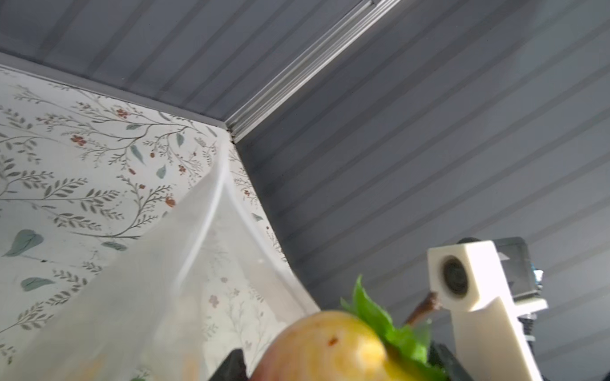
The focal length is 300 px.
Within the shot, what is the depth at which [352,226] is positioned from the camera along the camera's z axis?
628mm

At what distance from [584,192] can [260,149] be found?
0.645 metres

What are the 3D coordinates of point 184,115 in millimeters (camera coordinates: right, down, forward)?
(-231, -136, 615)

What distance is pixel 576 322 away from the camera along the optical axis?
0.444 m

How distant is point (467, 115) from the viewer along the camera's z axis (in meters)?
0.526

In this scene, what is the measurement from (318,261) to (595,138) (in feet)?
1.776

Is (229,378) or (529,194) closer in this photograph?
(229,378)

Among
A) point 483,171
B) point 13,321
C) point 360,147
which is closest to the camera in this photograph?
point 13,321

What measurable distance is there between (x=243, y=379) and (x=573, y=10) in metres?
0.676

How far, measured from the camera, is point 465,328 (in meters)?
0.160

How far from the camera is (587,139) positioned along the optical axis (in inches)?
17.39

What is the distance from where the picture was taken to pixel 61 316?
0.268 meters

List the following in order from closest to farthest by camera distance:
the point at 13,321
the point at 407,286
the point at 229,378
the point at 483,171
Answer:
the point at 229,378 → the point at 13,321 → the point at 483,171 → the point at 407,286

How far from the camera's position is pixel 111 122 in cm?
46.1

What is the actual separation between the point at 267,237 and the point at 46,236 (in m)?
0.345

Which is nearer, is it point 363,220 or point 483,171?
point 483,171

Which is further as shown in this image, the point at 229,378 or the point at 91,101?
the point at 91,101

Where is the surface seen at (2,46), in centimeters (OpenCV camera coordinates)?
(-36.4, -16.4, 40.7)

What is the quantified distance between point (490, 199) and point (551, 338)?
0.777 ft

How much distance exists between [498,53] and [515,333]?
21.00 inches

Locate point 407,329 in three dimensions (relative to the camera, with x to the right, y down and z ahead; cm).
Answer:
(2.9, 3.6, 8.0)

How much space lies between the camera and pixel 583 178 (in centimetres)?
44.3

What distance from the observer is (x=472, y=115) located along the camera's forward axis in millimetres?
522
